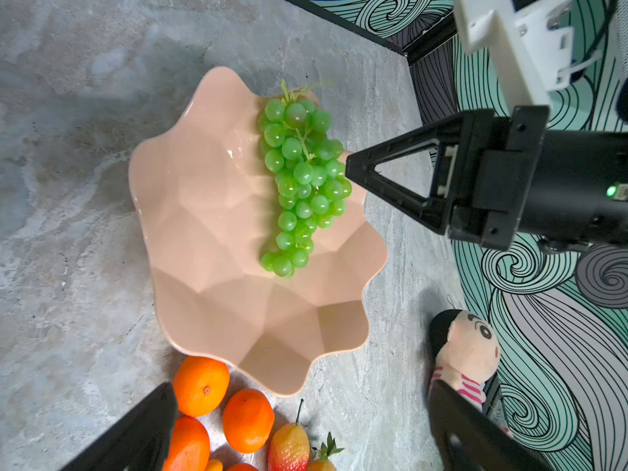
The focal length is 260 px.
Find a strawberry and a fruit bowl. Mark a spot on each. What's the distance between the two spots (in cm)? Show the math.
Strawberry: pixel (289, 445), depth ≈ 23.8 cm
Fruit bowl: pixel (242, 316), depth ≈ 23.0 cm
Difference in the image plane ≈ 11.8 cm
Depth difference = 23.8 - 23.0 = 0.8 cm
Distance = sqrt(difference in the image plane^2 + depth difference^2) = sqrt(11.8^2 + 0.8^2) = 11.8 cm
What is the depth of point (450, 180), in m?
0.146
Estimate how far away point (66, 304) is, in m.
0.177
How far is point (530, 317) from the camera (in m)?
0.576
